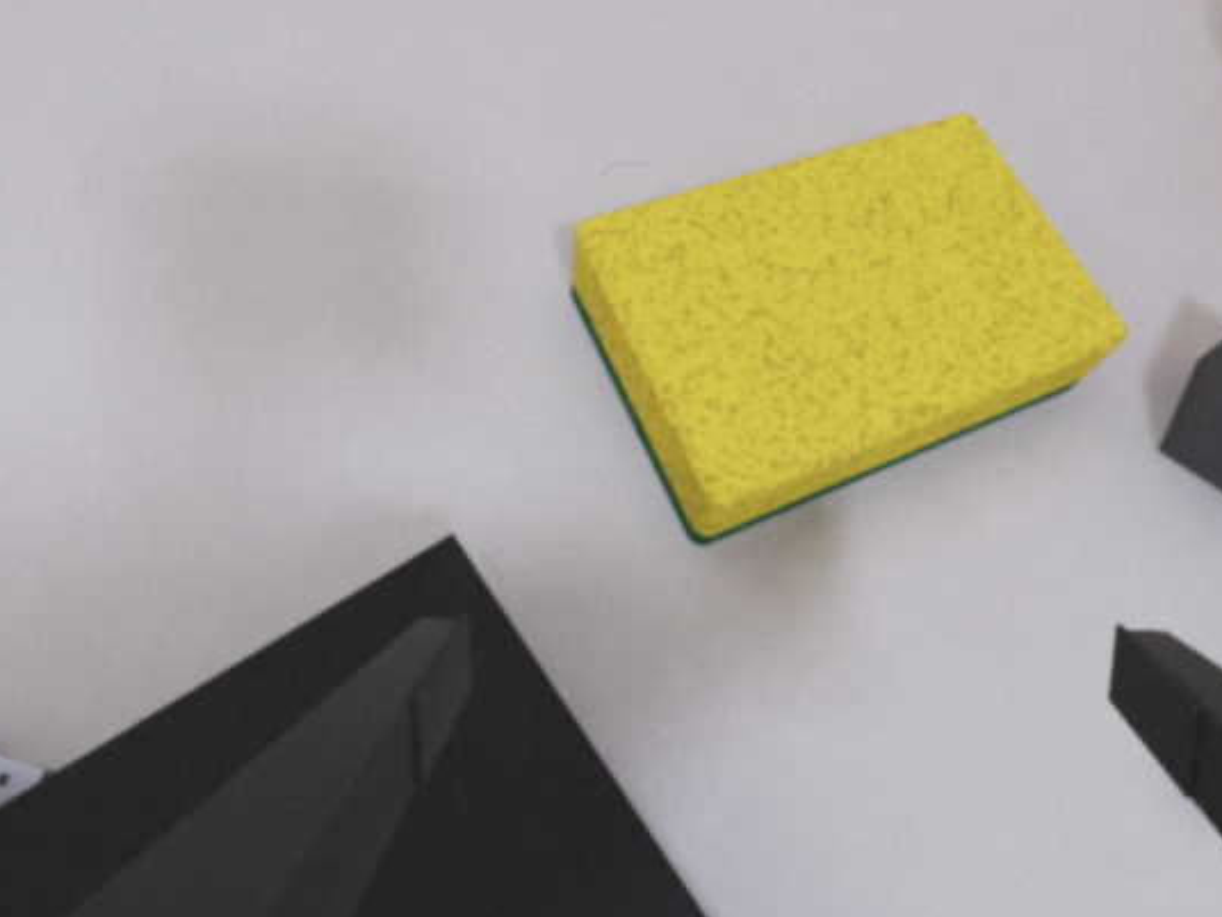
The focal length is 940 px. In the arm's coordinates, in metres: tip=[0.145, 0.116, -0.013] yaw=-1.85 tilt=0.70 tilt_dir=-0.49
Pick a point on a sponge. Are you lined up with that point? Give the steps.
Sponge: at (833, 318)
Where the gripper would land, going straight down: (686, 741)
Gap right in the picture ≈ 0.026 m
Gap up in the picture ≈ 0.084 m
Picture right, in the arm's axes = (cos(yaw), sin(yaw)) = (cos(-1.85), sin(-1.85)) = (-0.276, -0.961)
Picture up, in the arm's axes = (-sin(yaw), cos(yaw)) = (0.961, -0.276)
Move = gap right * picture right + gap up * picture up = 0.026 * (-0.276, -0.961) + 0.084 * (0.961, -0.276) = (0.074, -0.048) m
Goal = tip + move = (0.145, 0.116) + (0.074, -0.048) = (0.219, 0.068) m
Length of the move = sqrt(0.074^2 + (-0.048)^2) = 0.088 m
Lined up (within 0.02 m)? 0.088 >= 0.02, so no
